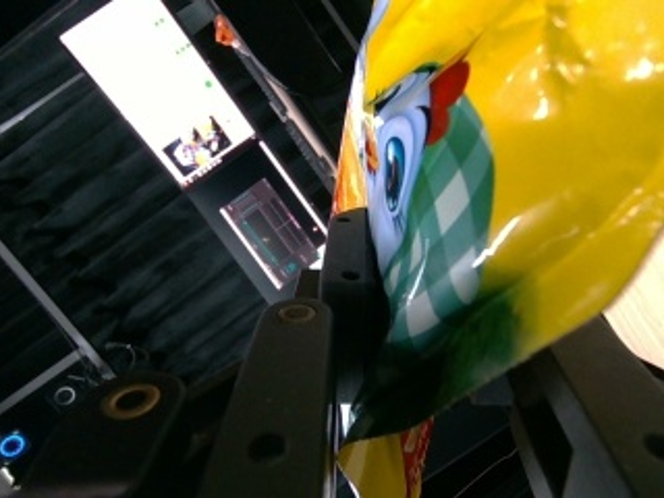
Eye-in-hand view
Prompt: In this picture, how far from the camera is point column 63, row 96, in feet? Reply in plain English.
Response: I'd say 9 ft.

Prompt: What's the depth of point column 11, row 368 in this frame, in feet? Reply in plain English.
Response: Its depth is about 8 ft.

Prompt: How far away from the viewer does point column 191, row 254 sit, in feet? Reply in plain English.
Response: Depth: 8 ft.

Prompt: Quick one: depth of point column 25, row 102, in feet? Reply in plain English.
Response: 9 ft.

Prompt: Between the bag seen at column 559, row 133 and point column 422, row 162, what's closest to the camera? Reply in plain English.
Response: The bag seen at column 559, row 133 is closer to the camera.

